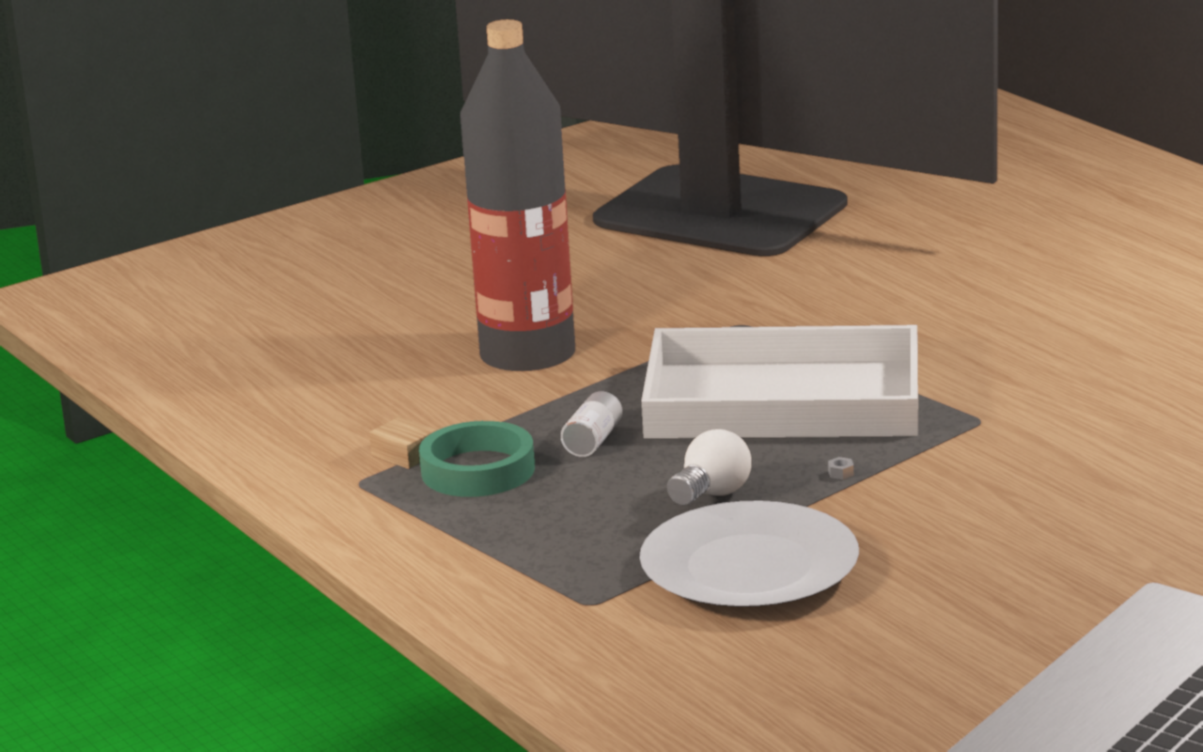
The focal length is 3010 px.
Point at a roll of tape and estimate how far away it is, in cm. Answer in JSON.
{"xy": [476, 475], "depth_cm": 247.0}
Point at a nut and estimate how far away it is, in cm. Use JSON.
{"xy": [840, 468], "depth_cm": 246.6}
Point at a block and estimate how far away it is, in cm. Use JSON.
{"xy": [398, 442], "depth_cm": 252.8}
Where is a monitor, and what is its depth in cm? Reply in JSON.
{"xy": [761, 95], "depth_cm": 293.2}
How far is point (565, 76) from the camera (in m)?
3.048
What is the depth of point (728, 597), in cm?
227.8
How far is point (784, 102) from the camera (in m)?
2.922
